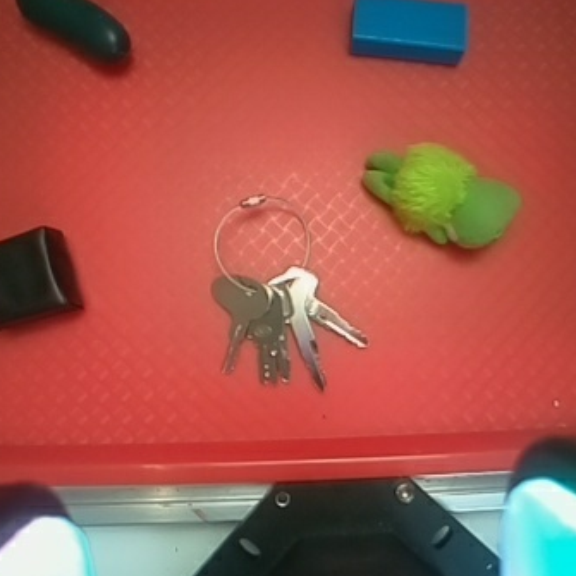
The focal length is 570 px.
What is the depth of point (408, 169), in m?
0.271
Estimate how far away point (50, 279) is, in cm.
27.3
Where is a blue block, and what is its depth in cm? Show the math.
Pixel: (410, 30)
Edge pixels: (353, 23), (467, 35)
Apparent size = sqrt((467 - 353)^2 + (35 - 23)^2) = 115 px
Physical size ≈ 6.1 cm
Depth = focal length * physical size / apparent size = 570 * 6.1 / 115 = 30.2 cm
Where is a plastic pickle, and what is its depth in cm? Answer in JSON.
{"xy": [73, 19], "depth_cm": 28.5}
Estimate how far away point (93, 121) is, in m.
0.300
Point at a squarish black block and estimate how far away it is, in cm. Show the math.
Pixel: (21, 275)
Edge pixels: (12, 238), (35, 320)
Apparent size = sqrt((35 - 12)^2 + (320 - 238)^2) = 85 px
Physical size ≈ 4.2 cm
Depth = focal length * physical size / apparent size = 570 * 4.2 / 85 = 28.2 cm
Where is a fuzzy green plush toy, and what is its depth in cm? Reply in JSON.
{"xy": [442, 195], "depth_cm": 26.7}
